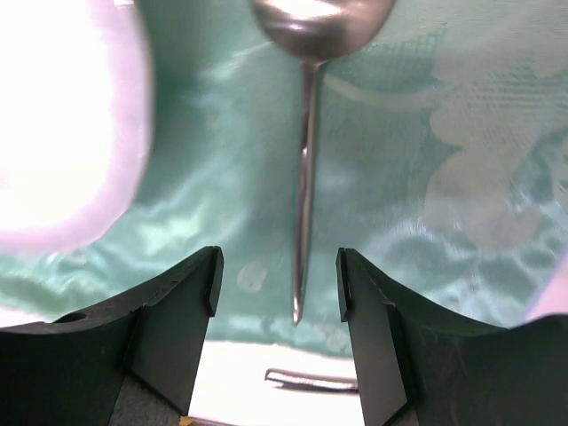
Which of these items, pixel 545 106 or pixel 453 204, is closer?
pixel 545 106

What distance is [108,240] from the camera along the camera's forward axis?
20.8 centimetres

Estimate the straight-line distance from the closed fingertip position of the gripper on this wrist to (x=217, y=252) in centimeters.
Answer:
2.7

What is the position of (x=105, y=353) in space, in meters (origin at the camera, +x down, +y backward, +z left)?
(0.026, -0.063, 0.034)

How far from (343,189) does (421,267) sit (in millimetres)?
61

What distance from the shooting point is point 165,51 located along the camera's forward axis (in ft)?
0.44

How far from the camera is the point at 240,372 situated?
10.94 inches

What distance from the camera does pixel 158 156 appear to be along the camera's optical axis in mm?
163

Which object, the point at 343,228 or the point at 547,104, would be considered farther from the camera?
the point at 343,228

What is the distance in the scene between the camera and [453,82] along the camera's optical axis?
12.4 cm

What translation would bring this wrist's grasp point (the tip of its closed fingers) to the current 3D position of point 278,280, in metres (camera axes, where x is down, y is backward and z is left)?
(0.021, -0.051, 0.002)

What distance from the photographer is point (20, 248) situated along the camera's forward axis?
173 millimetres

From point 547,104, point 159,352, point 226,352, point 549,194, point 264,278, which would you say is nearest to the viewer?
point 159,352

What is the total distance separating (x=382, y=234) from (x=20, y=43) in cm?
17.4

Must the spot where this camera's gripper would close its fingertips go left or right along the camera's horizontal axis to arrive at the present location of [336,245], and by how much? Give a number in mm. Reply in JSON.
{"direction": "right", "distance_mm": 29}

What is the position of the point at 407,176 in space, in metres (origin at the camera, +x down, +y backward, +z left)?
(-0.015, -0.149, -0.050)

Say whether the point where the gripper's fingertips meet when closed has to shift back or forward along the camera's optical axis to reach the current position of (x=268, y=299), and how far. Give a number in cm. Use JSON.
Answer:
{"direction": "forward", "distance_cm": 6.2}

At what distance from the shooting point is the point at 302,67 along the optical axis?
12.8 centimetres

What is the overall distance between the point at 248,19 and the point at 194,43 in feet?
0.08

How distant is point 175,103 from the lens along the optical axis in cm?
14.6

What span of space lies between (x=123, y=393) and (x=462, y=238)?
0.15m

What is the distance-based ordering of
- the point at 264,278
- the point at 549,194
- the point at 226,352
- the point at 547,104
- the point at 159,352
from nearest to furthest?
the point at 159,352, the point at 547,104, the point at 549,194, the point at 264,278, the point at 226,352

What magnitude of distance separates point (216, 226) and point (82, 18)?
0.10m

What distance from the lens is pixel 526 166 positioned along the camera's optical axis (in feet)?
0.45

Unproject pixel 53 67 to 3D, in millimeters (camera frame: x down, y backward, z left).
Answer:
(-54, -129, 90)

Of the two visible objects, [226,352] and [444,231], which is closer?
[444,231]

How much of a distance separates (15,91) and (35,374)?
153 millimetres
